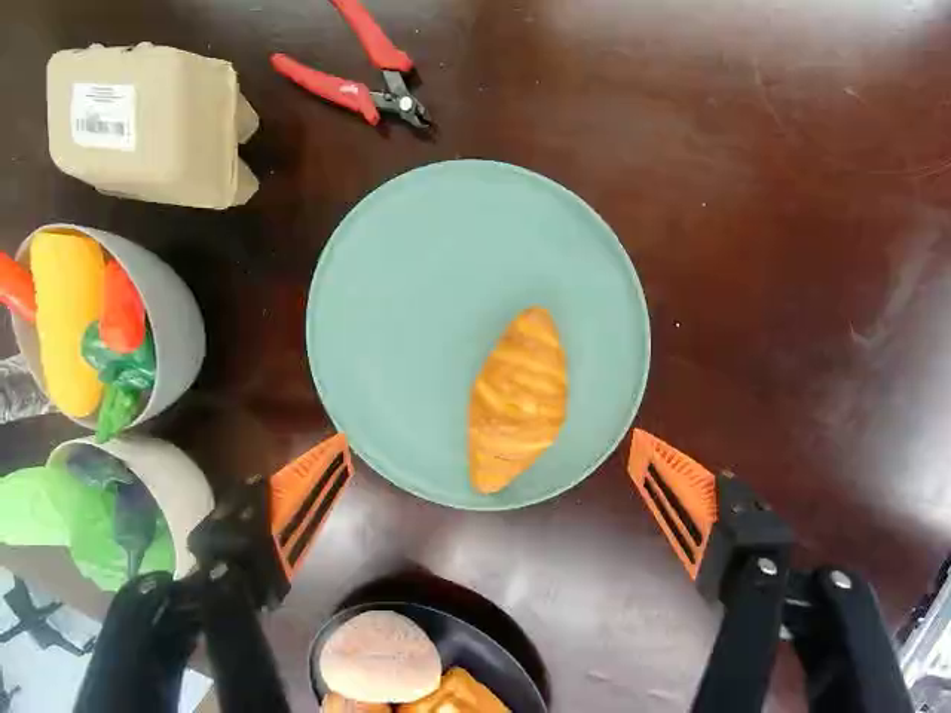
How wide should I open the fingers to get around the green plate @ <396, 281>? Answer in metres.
0.254 m
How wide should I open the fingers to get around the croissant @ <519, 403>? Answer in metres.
0.066 m
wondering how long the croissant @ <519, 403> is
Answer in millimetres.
114 mm
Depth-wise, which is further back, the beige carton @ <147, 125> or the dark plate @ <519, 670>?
the dark plate
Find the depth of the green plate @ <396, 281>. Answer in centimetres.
26.6 cm
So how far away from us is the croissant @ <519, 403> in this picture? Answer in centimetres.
23.1 cm
